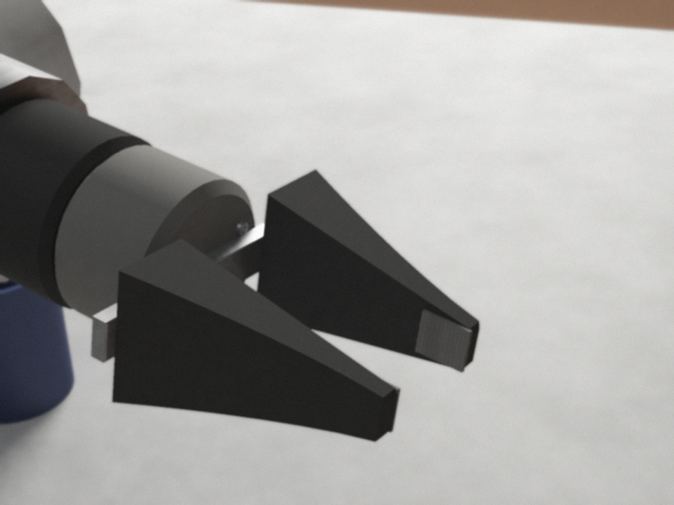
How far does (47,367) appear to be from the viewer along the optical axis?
2.358ft

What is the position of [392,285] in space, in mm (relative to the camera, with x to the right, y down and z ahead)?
(17, 10, 416)

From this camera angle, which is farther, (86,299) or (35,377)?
(35,377)

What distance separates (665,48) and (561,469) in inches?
22.40

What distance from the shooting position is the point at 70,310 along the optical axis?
2.682 ft

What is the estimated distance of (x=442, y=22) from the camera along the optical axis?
1209 millimetres

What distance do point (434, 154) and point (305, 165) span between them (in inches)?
3.75

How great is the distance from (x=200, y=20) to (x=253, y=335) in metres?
0.90

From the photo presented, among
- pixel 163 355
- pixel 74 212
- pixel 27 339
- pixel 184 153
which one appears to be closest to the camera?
pixel 163 355

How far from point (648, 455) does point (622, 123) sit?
0.40 meters

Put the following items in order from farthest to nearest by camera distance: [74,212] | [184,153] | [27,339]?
[184,153]
[27,339]
[74,212]

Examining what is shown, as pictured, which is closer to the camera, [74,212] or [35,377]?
[74,212]

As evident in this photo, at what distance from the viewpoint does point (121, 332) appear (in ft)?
1.28

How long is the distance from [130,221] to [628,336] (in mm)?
434

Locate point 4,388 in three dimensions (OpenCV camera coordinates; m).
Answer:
(-0.176, 0.072, 0.710)

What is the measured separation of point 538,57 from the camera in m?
1.13

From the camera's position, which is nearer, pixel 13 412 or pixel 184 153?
pixel 13 412

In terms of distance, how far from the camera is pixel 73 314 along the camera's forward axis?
813 millimetres

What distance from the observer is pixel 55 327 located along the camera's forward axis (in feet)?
2.35

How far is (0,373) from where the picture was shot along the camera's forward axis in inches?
27.75

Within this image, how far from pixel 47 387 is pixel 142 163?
32.9 cm

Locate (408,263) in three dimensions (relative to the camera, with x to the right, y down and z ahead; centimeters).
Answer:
(2.3, 0.3, 42.4)

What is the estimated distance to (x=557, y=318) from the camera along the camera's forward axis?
2.592 ft
